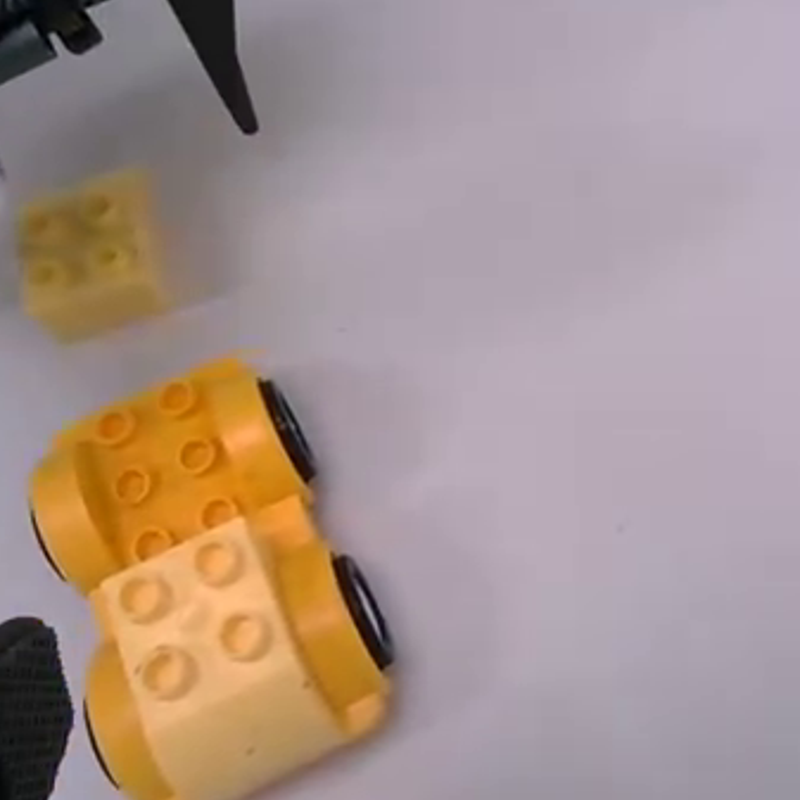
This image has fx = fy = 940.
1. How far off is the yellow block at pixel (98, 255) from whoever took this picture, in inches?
Close to 9.7 in.
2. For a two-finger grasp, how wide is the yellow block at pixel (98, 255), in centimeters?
Probably around 3.6 cm.
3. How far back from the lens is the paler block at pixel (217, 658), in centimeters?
Maybe 17.8 cm.
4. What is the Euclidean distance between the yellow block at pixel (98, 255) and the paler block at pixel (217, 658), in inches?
Estimated: 4.7 in.
